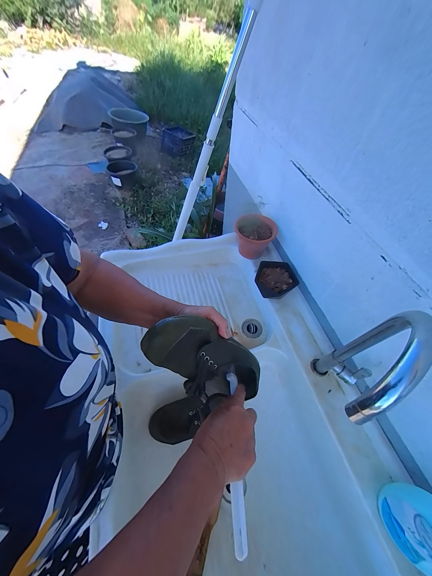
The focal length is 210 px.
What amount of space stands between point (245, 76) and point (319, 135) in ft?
1.404

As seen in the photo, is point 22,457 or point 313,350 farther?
point 313,350

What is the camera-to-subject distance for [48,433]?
0.191m

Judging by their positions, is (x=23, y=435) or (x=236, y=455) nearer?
(x=23, y=435)

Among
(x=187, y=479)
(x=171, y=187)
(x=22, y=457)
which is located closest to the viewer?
(x=22, y=457)

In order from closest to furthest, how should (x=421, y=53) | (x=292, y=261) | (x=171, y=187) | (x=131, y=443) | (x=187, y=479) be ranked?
(x=187, y=479) < (x=421, y=53) < (x=131, y=443) < (x=292, y=261) < (x=171, y=187)

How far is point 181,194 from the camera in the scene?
7.574 feet

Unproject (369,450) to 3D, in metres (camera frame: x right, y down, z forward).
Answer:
(0.316, 0.335, 0.435)

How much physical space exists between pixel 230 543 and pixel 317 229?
762mm

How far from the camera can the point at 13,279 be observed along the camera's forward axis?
184 millimetres

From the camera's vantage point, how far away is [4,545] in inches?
5.78

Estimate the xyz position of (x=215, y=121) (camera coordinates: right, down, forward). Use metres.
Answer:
(-0.003, -0.484, 0.613)

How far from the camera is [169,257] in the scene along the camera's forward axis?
2.421 feet

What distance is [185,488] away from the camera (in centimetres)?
22.5

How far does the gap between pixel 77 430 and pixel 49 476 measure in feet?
0.139

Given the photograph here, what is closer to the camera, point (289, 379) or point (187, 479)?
point (187, 479)

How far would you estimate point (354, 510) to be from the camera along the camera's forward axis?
0.481 m

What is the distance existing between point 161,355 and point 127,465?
39.0 centimetres

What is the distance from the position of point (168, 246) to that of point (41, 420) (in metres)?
0.602

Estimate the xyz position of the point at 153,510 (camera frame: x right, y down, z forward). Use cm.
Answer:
(-6.1, 21.8, 20.6)

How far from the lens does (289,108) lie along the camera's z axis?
517mm

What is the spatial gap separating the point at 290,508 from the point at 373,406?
1.700 ft

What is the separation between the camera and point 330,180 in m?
0.444
